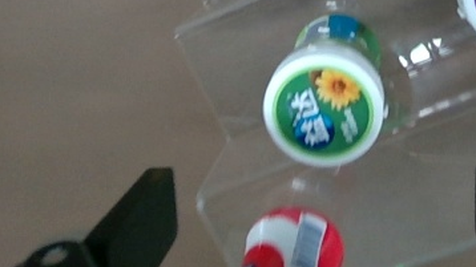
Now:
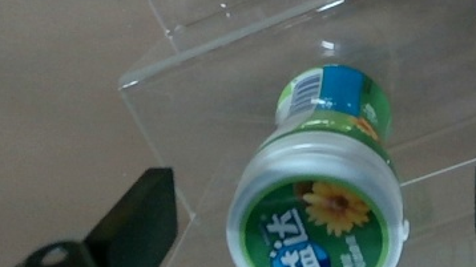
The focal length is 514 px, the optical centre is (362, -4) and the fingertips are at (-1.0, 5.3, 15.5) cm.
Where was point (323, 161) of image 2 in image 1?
[328, 58]
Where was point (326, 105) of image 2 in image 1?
[331, 33]
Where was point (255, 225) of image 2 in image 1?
[283, 102]
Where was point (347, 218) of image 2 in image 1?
[345, 96]
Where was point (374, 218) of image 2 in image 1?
[363, 96]
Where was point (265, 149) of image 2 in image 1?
[288, 56]
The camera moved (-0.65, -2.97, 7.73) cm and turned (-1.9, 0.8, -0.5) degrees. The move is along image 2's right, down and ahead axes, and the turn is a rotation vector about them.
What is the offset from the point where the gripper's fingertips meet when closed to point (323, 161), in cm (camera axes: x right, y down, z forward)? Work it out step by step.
Match in image 1: (328, 58)
Lens distortion: small
With the camera's turn undone = (328, 58) rotated by (1.9, -0.8, 0.5) degrees = (320, 40)
Shift in y = 40 - 161 = -121 px
Pixels from centre = 40 - (-4) = 44 px
Depth = (focal length · move down - pixels from centre · move ahead) / shift = (514 · (-2.97) - 44 · 7.73) / (-121) = (-1526.58 - 340.12) / (-121) = -1866.7 / (-121) = 15.4 cm
Right of the camera = (x - centre x) · depth / focal length = (323 - 362) · 15.4 / 514 = -1.2 cm
Down from the camera = (y - centre y) · depth / focal length = (161 - (-4)) · 15.4 / 514 = 4.9 cm
Offset = (right, down, depth) - fingertips = (-1.2, 4.9, 15.4) - (-1.0, 5.3, 15.5) = (-0.2, -0.4, -0.1) cm
Between the fingers? yes
